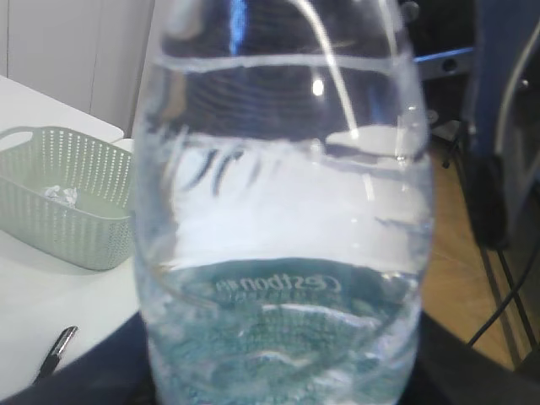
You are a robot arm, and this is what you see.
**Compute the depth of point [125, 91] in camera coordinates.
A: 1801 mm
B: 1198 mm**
A: 1801 mm

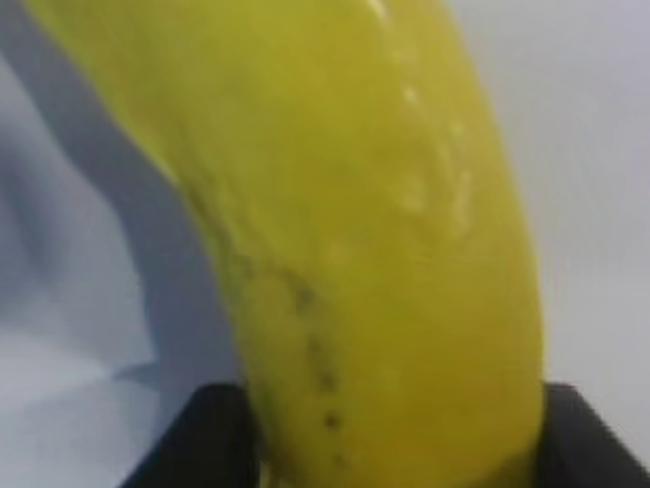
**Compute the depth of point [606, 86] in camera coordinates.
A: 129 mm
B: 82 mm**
A: 129 mm

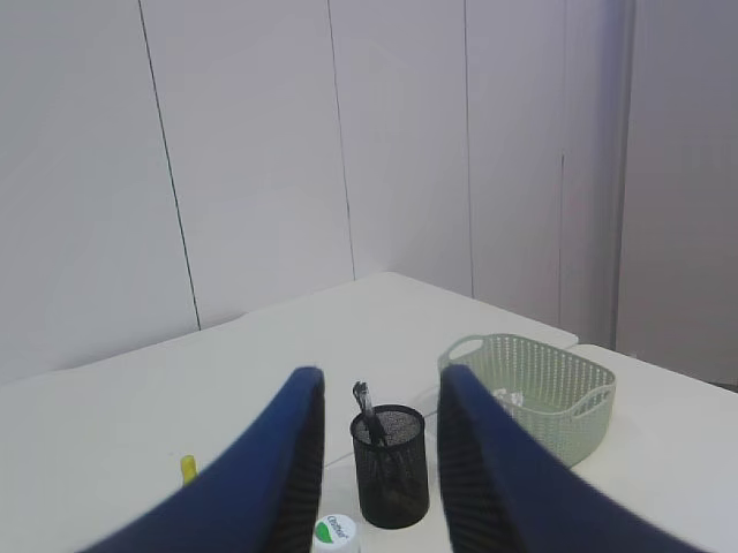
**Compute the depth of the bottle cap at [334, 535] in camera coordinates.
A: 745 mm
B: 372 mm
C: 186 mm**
B: 372 mm

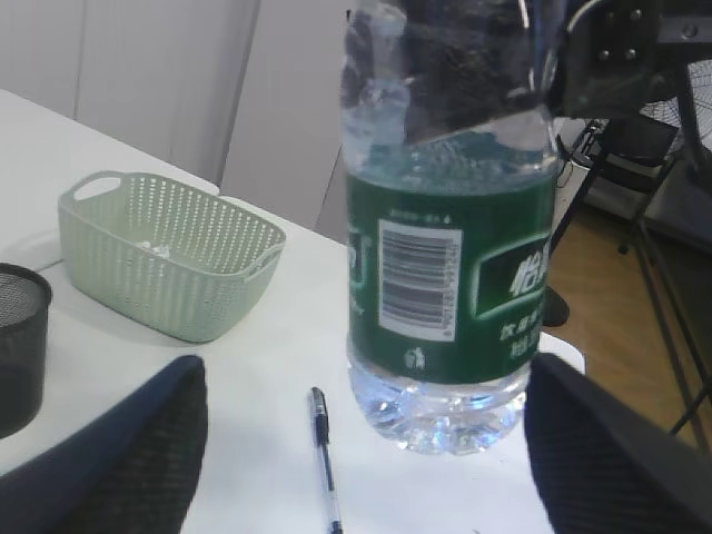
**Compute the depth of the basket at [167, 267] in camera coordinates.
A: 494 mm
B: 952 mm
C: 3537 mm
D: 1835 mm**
A: 494 mm

